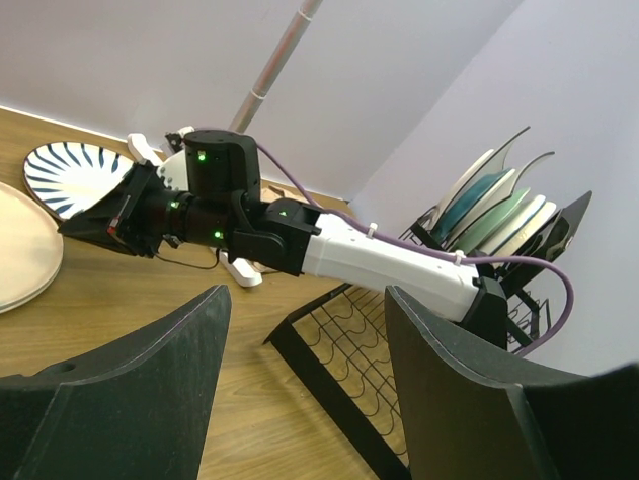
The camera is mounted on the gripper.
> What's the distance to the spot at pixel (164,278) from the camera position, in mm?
Estimated at 577 mm.
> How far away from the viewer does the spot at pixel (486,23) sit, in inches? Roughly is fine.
It's about 37 in away.
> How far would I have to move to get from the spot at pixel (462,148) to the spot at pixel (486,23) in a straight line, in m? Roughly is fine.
Best guess: 0.29 m.
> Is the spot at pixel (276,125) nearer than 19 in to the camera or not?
No.
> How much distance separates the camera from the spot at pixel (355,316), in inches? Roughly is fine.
30 in from the camera.
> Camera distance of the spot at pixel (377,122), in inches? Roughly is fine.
Depth: 40 in.
